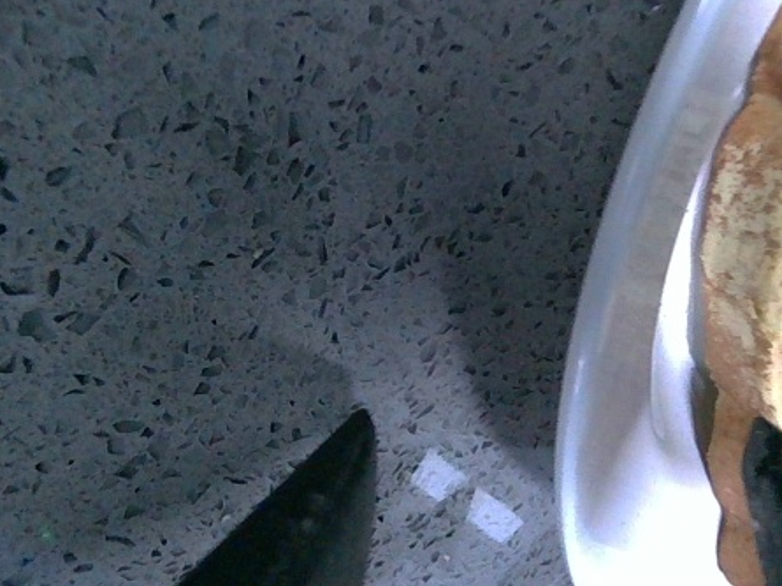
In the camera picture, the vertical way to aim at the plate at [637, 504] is down.
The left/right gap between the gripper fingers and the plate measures 1.5 cm to the right.
